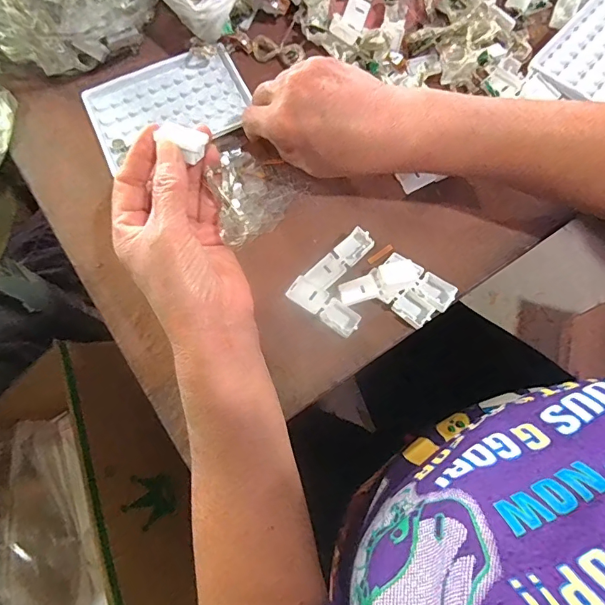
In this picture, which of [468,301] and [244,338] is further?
[468,301]

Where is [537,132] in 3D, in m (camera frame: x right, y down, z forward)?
(0.143, -0.104, 0.275)

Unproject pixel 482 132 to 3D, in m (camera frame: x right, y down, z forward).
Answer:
(0.111, -0.105, 0.280)

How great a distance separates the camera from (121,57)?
415 millimetres

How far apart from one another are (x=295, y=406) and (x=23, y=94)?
367 millimetres

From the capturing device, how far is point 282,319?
12.94 inches

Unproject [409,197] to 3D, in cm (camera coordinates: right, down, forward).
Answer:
(8.4, -8.2, 35.3)

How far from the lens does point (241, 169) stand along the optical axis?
1.218 feet

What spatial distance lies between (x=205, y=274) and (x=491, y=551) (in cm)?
19.6

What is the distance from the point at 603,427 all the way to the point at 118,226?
0.297 metres

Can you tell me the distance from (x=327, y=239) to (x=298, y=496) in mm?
184

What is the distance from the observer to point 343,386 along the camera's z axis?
60.1cm

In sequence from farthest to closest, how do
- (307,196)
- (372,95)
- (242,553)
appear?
(307,196)
(372,95)
(242,553)

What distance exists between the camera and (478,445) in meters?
0.257

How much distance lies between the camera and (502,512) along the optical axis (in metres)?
0.217

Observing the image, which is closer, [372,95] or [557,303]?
[372,95]

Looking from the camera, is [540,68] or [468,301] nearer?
[540,68]

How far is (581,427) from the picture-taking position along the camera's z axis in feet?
0.819

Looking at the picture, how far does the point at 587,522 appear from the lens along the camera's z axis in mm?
203

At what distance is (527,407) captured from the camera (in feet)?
0.921

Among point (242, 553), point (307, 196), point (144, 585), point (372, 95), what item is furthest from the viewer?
point (144, 585)

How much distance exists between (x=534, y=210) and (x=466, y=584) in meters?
0.273

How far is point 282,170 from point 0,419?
0.674 m
